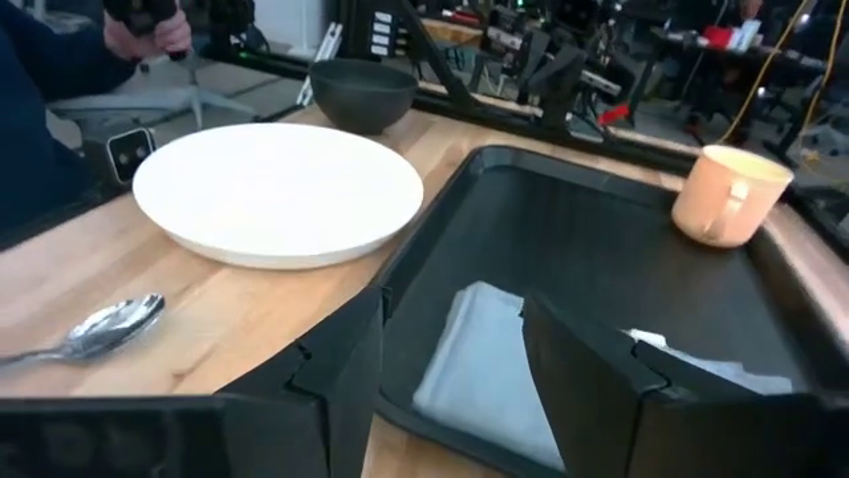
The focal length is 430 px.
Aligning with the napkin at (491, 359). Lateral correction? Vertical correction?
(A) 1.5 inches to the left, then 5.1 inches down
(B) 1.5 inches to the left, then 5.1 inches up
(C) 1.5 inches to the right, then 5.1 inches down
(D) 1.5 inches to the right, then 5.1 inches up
C
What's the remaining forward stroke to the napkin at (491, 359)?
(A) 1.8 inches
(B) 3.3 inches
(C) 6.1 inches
C
